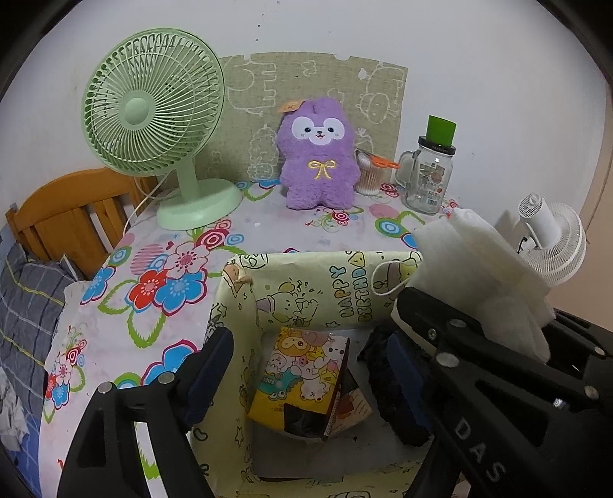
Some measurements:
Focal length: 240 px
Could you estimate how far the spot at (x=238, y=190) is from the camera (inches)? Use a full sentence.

The spot at (x=238, y=190) lies at roughly 16.5 in from the camera.

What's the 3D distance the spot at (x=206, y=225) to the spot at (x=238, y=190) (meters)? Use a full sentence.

From the spot at (x=206, y=225) to the spot at (x=238, y=190) it is 0.102 m.

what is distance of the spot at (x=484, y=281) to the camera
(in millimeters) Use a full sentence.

The camera is separated from the spot at (x=484, y=281) by 75 mm.

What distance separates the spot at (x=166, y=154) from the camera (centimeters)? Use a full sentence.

The spot at (x=166, y=154) lies at roughly 24.2 cm from the camera.

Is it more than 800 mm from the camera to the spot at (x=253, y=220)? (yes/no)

no

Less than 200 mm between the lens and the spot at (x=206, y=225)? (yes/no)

no

